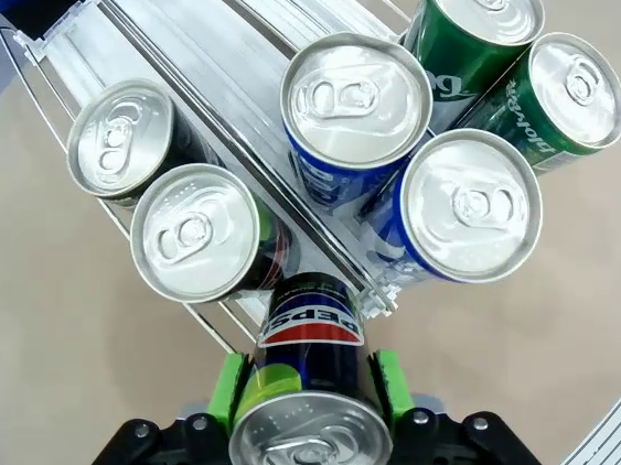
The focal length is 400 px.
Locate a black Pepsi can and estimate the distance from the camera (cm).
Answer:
(311,422), 9.7 cm

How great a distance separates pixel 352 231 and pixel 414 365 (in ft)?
0.335

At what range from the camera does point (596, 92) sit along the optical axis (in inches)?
5.01

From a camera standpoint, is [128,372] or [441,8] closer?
[441,8]

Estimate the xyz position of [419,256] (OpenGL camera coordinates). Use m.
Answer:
(0.035, -0.008, -0.125)

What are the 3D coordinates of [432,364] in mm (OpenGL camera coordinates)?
(85, -91, -258)

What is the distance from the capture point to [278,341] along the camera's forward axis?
4.95 inches

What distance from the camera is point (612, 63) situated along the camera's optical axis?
27.2 centimetres

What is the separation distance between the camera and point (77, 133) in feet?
0.468

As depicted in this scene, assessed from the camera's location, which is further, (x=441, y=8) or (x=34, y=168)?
(x=34, y=168)

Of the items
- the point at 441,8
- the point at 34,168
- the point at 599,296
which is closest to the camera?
the point at 441,8

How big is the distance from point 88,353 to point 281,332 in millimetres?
217

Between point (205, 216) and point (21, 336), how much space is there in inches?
10.37

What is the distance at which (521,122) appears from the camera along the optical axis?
0.143 metres

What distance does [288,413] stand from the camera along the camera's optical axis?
97mm

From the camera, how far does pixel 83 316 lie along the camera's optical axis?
267mm

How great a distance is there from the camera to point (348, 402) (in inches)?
3.76

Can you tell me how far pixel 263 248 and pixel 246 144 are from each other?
0.146 metres
